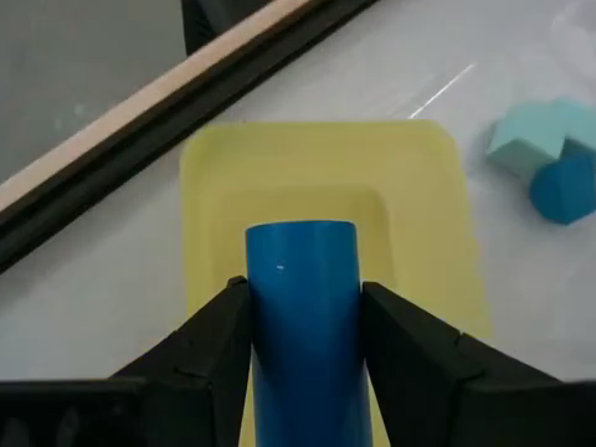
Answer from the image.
| line length the dark blue block near x=302, y=309 to the yellow bin near x=415, y=186 | 18.9 centimeters |
| sensor-to-dark blue block near x=302, y=309 distance | 9.3 centimeters |
| the spot at x=359, y=395 ↔ the spot at x=349, y=215 distance | 16.0 centimeters |
| the spot at x=278, y=268 camera range | 9.5 centimeters |
| measured distance the spot at x=306, y=215 to the spot at x=278, y=268 | 15.0 centimeters |
| depth of the yellow bin near x=415, y=186 | 26.1 centimeters |
| farther of the spot at x=359, y=395 and the spot at x=349, y=215 | The spot at x=349, y=215 |
